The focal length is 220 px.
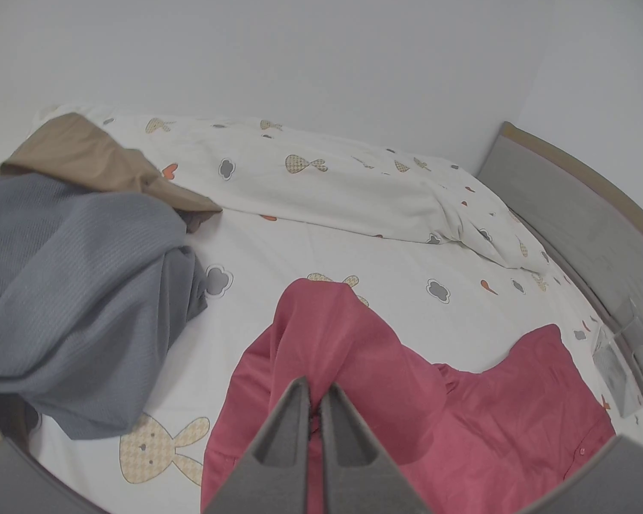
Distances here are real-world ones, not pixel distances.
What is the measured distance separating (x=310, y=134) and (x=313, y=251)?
54.8cm

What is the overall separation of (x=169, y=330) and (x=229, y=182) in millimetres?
331

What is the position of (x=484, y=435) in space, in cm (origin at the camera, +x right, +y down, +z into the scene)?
(16.0, 17.0, 14.7)

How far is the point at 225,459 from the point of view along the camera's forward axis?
10.4 centimetres

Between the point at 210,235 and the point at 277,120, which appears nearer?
the point at 210,235

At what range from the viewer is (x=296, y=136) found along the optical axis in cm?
64.9

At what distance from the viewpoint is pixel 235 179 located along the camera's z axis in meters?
0.405

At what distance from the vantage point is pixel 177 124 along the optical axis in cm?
47.4

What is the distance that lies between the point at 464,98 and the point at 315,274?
1106mm

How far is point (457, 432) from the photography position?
150 mm

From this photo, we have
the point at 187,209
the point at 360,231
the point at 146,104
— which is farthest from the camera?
the point at 146,104

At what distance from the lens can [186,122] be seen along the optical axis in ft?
1.587

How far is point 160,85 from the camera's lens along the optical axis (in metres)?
0.517

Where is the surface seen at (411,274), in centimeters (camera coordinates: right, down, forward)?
(14.8, 2.8, 35.3)

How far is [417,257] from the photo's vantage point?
0.398 metres

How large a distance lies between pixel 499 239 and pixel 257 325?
21.82 inches

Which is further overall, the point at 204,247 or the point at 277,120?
the point at 277,120

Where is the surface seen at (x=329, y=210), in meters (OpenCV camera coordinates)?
(0.015, -0.085, 0.407)

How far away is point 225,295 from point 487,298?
43.2 cm

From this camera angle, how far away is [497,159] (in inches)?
37.28

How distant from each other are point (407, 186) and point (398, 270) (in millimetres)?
186

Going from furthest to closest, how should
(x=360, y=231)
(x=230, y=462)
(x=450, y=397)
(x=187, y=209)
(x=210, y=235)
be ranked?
1. (x=360, y=231)
2. (x=210, y=235)
3. (x=187, y=209)
4. (x=450, y=397)
5. (x=230, y=462)
